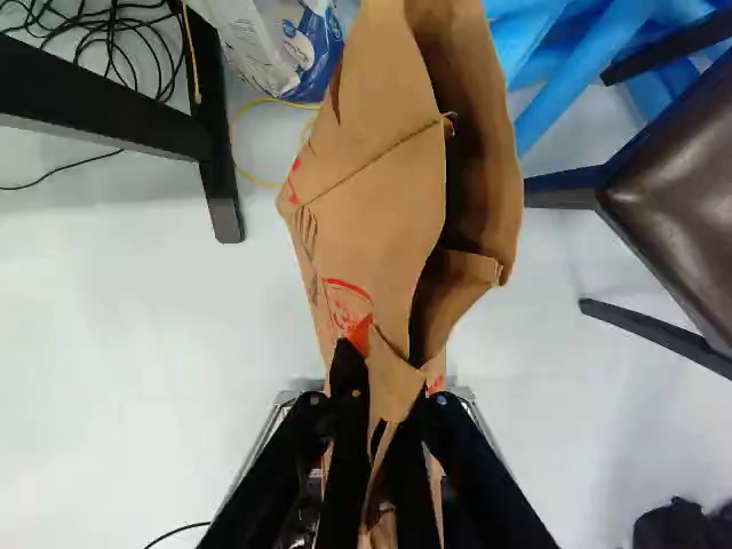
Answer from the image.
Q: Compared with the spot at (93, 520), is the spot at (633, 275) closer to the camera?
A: yes
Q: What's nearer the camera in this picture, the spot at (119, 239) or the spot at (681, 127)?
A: spot at (681, 127)
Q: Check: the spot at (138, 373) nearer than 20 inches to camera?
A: no
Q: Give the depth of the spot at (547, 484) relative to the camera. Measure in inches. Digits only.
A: 37.1
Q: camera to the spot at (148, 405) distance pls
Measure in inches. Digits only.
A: 34.6
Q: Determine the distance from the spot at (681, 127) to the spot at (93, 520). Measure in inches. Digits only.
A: 77.5
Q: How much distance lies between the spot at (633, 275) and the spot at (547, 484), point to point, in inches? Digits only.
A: 30.0
